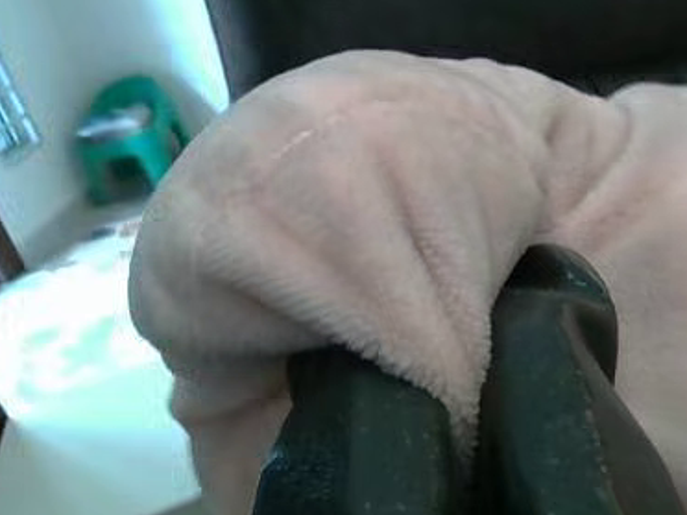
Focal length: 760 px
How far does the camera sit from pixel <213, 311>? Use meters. ~0.075 meters
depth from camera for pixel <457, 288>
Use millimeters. ~68 millimeters
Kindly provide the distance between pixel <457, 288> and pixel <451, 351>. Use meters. ~0.006 meters
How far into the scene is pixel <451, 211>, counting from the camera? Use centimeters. ~7.1 centimeters
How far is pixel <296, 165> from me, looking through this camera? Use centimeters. ~7.3 centimeters
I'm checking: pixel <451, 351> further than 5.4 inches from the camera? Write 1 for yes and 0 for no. 0
